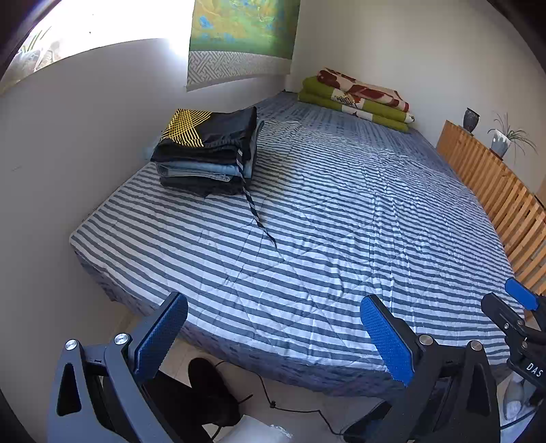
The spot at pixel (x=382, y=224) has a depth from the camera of 46.9 cm.
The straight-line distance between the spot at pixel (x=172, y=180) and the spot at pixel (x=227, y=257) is 24.5 cm.
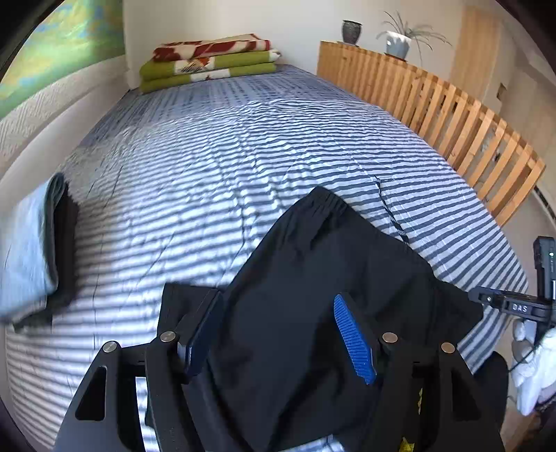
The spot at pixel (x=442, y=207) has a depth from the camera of 40.0 cm.
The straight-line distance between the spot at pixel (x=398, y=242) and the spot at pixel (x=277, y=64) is 171.3 cm.
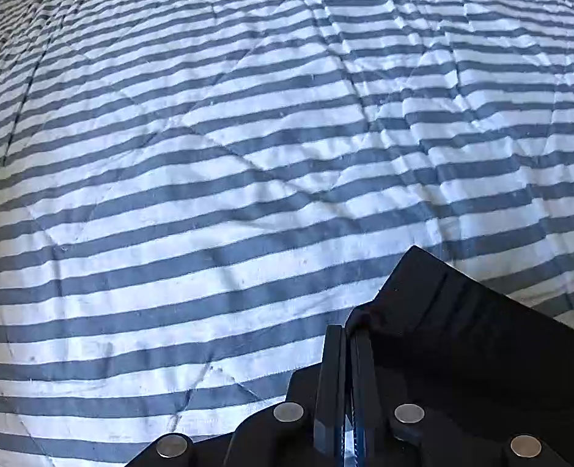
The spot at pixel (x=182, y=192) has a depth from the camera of 19.0 cm.
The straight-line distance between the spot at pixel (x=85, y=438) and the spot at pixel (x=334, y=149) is 19.0 cm.
